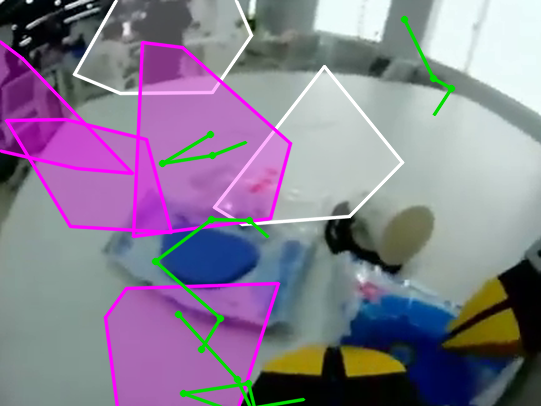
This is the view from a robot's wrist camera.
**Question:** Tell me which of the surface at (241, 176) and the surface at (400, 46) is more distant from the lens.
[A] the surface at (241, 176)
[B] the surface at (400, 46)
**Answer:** [B]

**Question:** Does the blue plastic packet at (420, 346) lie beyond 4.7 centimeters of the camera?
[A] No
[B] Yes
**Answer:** [B]

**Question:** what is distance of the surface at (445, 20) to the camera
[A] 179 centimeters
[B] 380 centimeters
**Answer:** [A]

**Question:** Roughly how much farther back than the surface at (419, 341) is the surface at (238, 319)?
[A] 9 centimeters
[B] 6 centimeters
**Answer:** [A]

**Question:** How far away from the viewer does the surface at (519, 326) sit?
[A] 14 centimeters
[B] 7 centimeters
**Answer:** [B]

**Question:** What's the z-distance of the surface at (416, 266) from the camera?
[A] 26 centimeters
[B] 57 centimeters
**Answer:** [A]

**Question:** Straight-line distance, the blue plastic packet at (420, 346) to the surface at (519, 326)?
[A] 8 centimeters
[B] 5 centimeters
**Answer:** [B]

